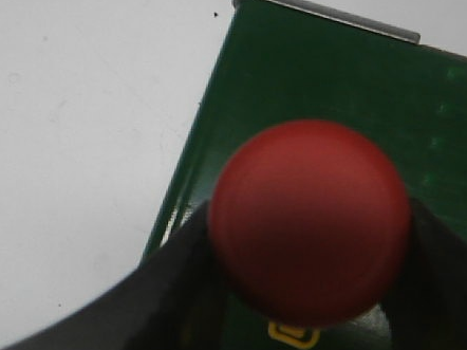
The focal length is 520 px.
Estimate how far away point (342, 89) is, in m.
0.21
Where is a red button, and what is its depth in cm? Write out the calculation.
Pixel: (309, 208)
Opposite edges: (265, 130), (358, 314)
Apparent span = √((358 - 265)² + (314 - 130)²) = 206 px
Real span ≈ 4.2 cm
Depth = focal length · real span / apparent span = 520 · 4.2 / 206 = 10.6 cm
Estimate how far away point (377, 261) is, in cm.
10.0
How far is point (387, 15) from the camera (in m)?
0.30
